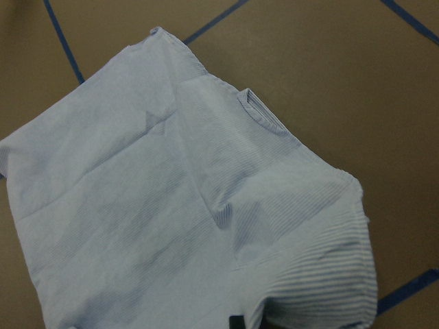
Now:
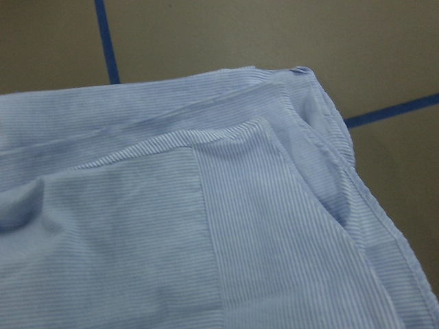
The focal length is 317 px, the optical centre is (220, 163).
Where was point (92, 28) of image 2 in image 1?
[56, 39]
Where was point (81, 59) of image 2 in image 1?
[54, 58]
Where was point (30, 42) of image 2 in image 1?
[26, 61]
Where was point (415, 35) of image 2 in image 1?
out of view
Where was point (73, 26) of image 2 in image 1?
[46, 43]
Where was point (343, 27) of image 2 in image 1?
out of view
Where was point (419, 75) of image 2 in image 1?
out of view
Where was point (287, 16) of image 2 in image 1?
out of view
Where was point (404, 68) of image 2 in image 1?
out of view
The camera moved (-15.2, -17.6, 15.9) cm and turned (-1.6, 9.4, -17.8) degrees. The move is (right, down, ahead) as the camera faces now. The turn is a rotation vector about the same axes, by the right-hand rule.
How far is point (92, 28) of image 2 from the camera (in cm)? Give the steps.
Match in image 1: (56, 39)
Lens distortion: small
Without the rotation = (56, 39) rotated by (1.6, -9.4, 17.8) degrees = (36, -42)
Parallax in y = -42 − 28 = -70 px
Pixels from centre = -42 − 163 = -205 px
Depth = (focal length × move down − pixels from centre × move ahead) / parallax = (317 × (-17.6) − (-205) × 15.9) / (-70) = (-5579.2 − (-3259.5)) / (-70) = -2319.7 / (-70) = 33.1 cm
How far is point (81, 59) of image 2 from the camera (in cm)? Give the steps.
Match in image 1: (54, 58)
Lens distortion: small
Without the rotation = (54, 58) rotated by (1.6, -9.4, 17.8) degrees = (27, -22)
Parallax in y = -22 − 59 = -81 px
Pixels from centre = -22 − 163 = -185 px
Depth = (focal length × move down − pixels from centre × move ahead) / parallax = (317 × (-17.6) − (-185) × 15.9) / (-81) = (-5579.2 − (-2941.5)) / (-81) = -2637.7 / (-81) = 32.6 cm
